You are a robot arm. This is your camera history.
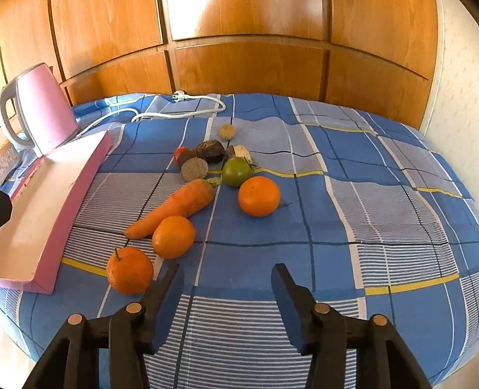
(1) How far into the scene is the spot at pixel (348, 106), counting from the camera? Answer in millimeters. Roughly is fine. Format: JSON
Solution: {"value_mm": 482}
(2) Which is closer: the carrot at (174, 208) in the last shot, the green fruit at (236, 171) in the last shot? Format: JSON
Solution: {"value": "carrot"}
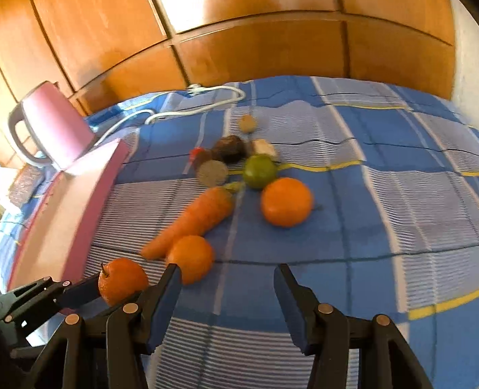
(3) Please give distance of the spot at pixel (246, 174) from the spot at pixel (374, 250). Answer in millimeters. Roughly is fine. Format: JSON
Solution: {"value_mm": 134}
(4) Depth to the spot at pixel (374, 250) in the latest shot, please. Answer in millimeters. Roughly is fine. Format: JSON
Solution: {"value_mm": 129}
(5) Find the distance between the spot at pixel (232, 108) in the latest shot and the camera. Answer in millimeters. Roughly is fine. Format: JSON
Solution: {"value_mm": 321}
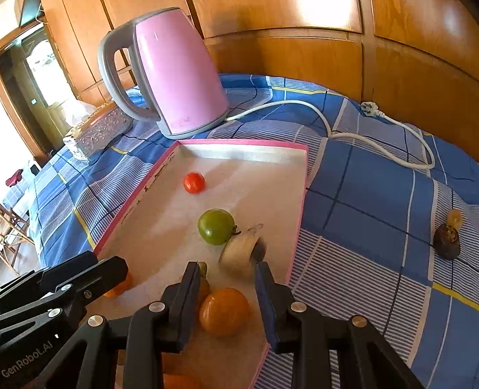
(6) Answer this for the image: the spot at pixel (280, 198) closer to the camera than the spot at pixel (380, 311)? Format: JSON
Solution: {"value": false}
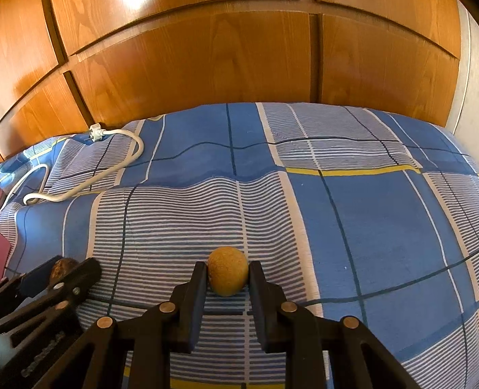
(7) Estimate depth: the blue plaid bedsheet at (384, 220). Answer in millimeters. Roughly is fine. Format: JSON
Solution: {"value_mm": 132}
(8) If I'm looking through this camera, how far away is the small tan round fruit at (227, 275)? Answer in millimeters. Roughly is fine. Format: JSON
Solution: {"value_mm": 105}
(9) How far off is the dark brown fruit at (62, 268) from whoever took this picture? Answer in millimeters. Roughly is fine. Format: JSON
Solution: {"value_mm": 108}
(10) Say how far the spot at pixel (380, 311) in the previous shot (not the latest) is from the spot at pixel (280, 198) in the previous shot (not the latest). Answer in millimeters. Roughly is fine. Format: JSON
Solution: {"value_mm": 153}
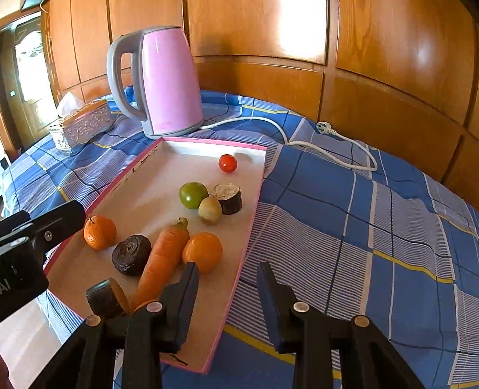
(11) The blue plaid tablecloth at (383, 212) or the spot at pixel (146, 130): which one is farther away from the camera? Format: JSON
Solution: {"value": "spot at pixel (146, 130)"}
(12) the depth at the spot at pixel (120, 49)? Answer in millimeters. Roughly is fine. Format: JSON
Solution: {"value_mm": 253}
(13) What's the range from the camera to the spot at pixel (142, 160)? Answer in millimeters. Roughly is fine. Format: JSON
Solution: {"value_mm": 299}
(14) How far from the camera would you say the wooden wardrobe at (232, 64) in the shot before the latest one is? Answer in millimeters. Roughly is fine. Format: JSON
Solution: {"value_mm": 254}
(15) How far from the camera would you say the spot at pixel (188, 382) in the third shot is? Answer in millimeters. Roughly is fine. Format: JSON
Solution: {"value_mm": 90}
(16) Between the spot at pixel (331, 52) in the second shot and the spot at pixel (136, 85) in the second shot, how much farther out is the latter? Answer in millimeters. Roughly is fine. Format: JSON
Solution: {"value_mm": 102}
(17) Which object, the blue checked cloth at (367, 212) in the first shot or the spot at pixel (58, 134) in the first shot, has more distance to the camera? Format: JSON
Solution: {"value": "spot at pixel (58, 134) in the first shot"}
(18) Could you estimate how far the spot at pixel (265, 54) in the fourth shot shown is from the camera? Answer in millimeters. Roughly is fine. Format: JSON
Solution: {"value_mm": 245}
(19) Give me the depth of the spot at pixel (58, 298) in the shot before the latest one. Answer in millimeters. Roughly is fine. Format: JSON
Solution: {"value_mm": 70}
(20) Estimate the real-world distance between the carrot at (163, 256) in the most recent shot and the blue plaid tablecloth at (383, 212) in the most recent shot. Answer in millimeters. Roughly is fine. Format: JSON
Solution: {"value_mm": 303}
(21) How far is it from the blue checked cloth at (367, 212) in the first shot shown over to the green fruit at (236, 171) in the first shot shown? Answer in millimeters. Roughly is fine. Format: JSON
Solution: {"value_mm": 156}
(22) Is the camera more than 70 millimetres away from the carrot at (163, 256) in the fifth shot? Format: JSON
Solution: {"value": true}
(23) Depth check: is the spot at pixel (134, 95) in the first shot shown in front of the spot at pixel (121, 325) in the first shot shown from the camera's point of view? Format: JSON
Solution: {"value": false}
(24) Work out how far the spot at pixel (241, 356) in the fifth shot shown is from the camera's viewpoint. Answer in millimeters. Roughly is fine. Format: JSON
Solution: {"value_mm": 126}
